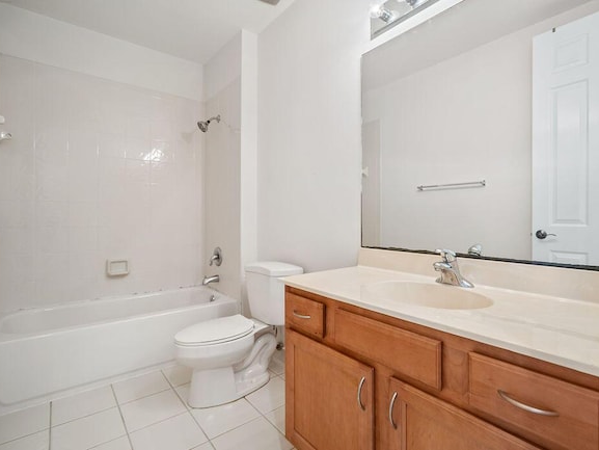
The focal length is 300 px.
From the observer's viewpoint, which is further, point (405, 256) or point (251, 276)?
point (251, 276)

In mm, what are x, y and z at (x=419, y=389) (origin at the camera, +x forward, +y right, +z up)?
(798, 330, -448)

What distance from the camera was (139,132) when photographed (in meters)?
2.66

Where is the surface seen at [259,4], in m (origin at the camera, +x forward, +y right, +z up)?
(2.07, -0.28, 1.53)

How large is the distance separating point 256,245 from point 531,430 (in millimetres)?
2024

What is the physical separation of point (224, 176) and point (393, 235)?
1.68m

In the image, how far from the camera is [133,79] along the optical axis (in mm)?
2625

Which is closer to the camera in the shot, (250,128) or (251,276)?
(251,276)

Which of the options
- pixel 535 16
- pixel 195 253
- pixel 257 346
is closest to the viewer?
pixel 535 16

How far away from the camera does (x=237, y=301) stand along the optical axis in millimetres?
2394

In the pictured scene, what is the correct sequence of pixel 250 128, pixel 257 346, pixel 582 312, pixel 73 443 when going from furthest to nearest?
pixel 250 128, pixel 257 346, pixel 73 443, pixel 582 312

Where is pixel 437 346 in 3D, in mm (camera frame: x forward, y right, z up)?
(742, 352, -309)

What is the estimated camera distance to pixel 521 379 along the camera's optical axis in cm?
60

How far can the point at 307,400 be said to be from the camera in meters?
1.18

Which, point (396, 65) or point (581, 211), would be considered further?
point (396, 65)

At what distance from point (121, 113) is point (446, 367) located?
2.94 meters

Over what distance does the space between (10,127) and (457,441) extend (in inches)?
120

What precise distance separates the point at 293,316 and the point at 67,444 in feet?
4.00

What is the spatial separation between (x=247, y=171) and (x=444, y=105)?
5.04 feet

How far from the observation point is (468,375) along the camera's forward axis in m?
0.69

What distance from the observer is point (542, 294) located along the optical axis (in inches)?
37.9

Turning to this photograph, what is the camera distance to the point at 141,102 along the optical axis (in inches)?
105

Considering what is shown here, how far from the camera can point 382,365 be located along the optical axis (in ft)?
2.94
